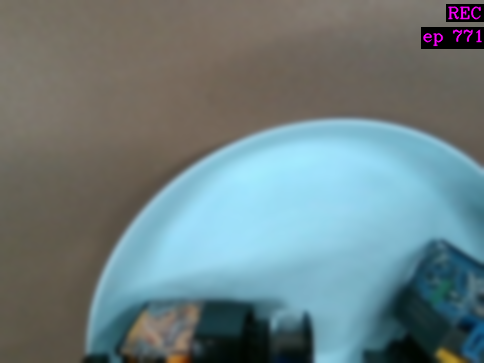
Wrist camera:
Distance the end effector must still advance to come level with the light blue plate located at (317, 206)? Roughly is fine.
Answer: approximately 2 cm
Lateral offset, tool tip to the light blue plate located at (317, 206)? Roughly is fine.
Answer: right by 3 cm
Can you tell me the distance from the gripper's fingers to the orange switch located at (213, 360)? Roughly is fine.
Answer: approximately 2 cm
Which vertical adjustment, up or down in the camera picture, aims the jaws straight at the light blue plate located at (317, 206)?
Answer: up
